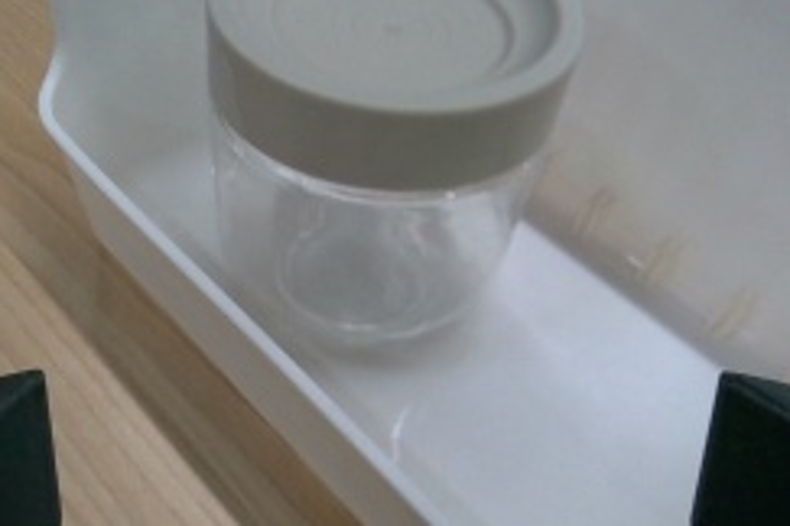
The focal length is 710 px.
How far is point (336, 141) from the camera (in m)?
0.132
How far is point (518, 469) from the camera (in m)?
0.185
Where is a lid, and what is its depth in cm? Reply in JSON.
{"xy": [385, 73], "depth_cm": 14.3}
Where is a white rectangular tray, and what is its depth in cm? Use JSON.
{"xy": [759, 235], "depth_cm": 19.1}
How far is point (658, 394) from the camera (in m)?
0.200
